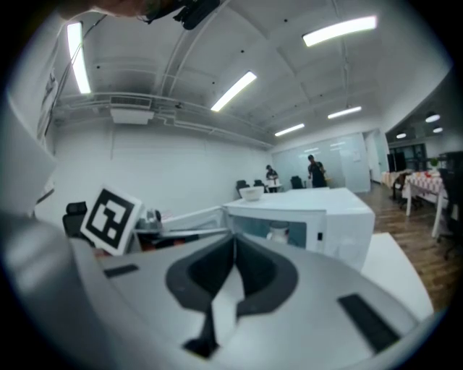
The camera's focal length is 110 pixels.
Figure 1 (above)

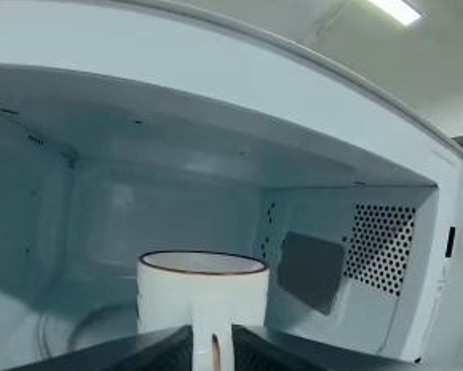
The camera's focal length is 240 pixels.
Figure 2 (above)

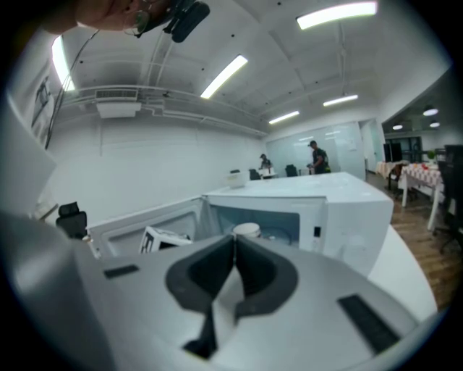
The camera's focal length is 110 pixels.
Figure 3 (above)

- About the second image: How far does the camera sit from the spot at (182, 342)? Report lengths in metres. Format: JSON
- {"estimate_m": 0.08}
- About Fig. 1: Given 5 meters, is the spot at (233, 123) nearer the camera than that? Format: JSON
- {"estimate": true}
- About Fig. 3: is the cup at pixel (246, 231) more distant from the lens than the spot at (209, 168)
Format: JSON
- {"estimate": false}
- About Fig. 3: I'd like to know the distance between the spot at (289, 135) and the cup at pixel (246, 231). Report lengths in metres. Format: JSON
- {"estimate_m": 5.58}
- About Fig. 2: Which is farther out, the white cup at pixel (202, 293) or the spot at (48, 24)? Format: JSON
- {"estimate": "white cup at pixel (202, 293)"}
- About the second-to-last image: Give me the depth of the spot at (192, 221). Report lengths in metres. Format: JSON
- {"estimate_m": 0.34}
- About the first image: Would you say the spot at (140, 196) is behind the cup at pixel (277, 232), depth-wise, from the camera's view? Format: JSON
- {"estimate": true}
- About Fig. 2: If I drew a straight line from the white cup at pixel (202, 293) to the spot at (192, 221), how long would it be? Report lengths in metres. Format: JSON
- {"estimate_m": 0.25}
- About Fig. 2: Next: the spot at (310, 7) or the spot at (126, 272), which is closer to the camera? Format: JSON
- {"estimate": "spot at (126, 272)"}
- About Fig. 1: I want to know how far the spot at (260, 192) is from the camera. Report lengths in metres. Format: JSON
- {"estimate_m": 0.40}
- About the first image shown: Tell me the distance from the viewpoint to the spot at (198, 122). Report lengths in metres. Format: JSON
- {"estimate_m": 2.95}
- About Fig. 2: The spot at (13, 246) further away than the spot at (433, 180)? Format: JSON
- {"estimate": true}
